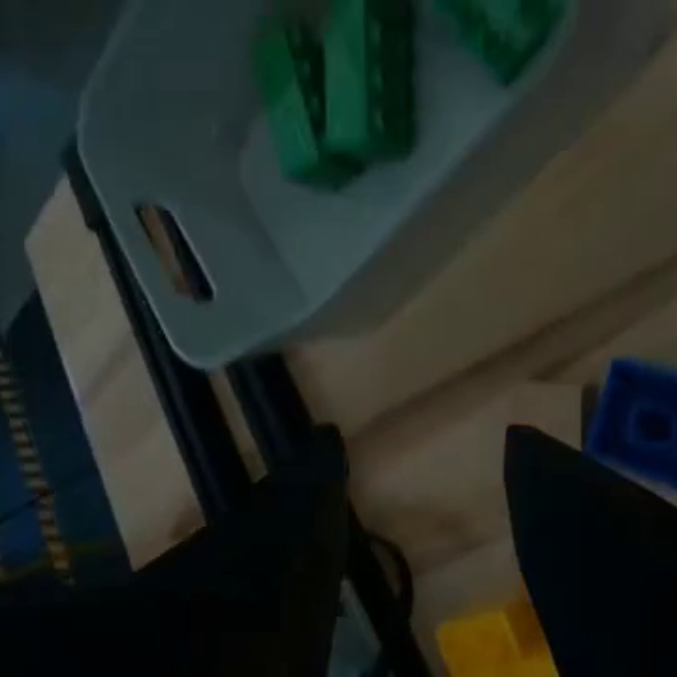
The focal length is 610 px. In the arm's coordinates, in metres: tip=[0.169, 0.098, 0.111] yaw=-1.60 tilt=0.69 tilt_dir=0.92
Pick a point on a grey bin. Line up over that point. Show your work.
Grey bin: pixel (331, 207)
Spot straight below the gripper: (583, 413)
Offset right in the image ≈ -0.116 m
Offset up in the image ≈ 0.086 m
Image right, in the arm's axes = (cos(yaw), sin(yaw)) = (cos(-1.60), sin(-1.60)) = (-0.029, -1.000)
Image up, in the arm's axes = (-sin(yaw), cos(yaw)) = (1.000, -0.029)
Move = offset right × image right + offset up × image up = -0.116 × (-0.029, -1.000) + 0.086 × (1.000, -0.029) = (0.089, 0.114) m
Goal = tip + move = (0.169, 0.098) + (0.089, 0.114) = (0.258, 0.212) m
Length of the move = √(0.089² + 0.114²) = 0.145 m
Already lined up (within 0.02 m)? 0.145 ≥ 0.02, so no
